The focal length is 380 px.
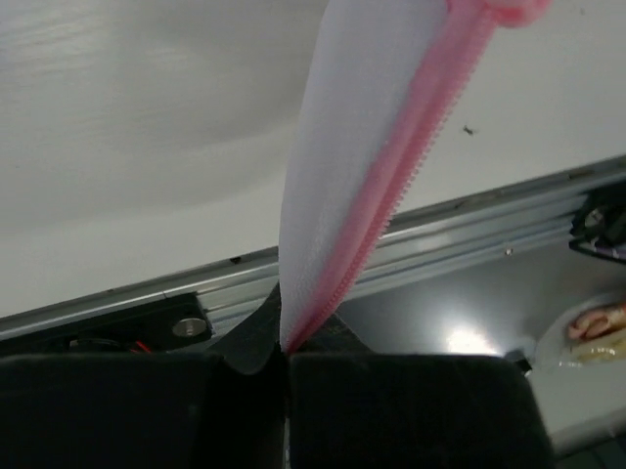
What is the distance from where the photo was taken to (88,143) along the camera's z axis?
0.667 feet

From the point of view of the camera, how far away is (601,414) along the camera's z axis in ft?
7.08

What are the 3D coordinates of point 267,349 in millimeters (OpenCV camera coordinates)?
(-10, 22, 77)

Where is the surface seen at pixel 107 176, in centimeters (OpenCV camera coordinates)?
(-12.2, -3.7, 22.1)

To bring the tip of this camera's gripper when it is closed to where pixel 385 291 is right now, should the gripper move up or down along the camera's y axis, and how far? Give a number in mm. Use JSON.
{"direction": "down", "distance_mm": 40}

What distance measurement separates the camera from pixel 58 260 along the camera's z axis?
0.845ft

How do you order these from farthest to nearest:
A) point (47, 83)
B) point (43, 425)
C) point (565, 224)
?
point (565, 224) → point (47, 83) → point (43, 425)

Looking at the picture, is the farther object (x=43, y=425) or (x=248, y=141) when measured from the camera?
(x=248, y=141)

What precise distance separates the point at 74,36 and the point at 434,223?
11.47 inches

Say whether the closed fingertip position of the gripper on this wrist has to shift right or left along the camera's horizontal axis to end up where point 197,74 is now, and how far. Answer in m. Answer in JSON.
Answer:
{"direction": "left", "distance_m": 0.055}

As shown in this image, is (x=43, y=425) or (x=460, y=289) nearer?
(x=43, y=425)

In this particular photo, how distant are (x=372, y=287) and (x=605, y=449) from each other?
2653mm

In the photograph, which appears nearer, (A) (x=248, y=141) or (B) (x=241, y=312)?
(A) (x=248, y=141)

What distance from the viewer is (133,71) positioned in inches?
7.24

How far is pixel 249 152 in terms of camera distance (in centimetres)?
23.8

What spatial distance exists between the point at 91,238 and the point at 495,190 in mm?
328

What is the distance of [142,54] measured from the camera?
179mm

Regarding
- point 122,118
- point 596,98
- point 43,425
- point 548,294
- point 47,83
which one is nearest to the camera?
point 43,425

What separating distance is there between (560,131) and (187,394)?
1.178 ft

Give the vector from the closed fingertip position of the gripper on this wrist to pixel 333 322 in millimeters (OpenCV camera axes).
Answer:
(10, 4, -55)

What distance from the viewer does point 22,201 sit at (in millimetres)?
217

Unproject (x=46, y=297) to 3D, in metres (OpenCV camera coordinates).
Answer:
(-0.200, 0.043, 0.280)

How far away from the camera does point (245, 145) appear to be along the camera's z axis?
233mm

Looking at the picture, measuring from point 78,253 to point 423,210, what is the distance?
27.1 cm

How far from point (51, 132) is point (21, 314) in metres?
0.17

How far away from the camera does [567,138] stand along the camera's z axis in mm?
315

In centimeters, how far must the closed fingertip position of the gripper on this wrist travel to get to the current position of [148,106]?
12.8
